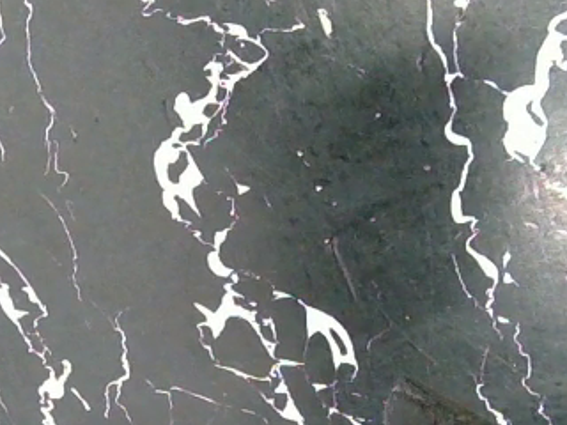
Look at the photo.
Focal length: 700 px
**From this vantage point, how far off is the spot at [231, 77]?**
22.3 cm

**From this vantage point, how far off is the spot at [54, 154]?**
24.2 cm

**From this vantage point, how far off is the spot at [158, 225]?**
24.1 cm

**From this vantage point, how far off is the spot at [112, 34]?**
22.7 cm

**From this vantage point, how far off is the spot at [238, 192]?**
23.2 cm

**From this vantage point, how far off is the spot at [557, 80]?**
20.6 cm

